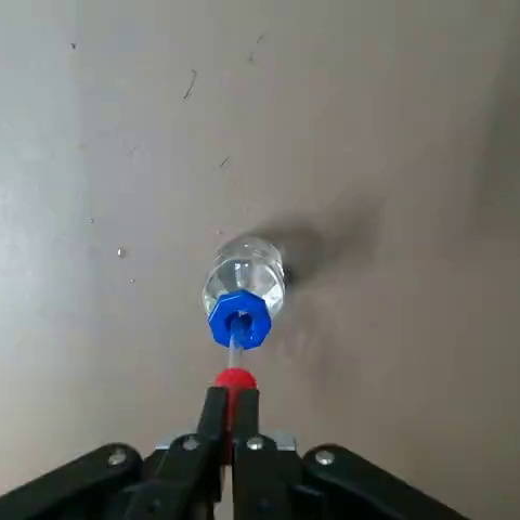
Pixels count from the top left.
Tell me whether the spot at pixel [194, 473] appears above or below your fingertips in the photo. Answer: Below
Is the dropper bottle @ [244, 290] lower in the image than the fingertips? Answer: No
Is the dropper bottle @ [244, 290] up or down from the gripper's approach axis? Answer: Up
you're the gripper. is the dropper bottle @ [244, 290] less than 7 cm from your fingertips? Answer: No
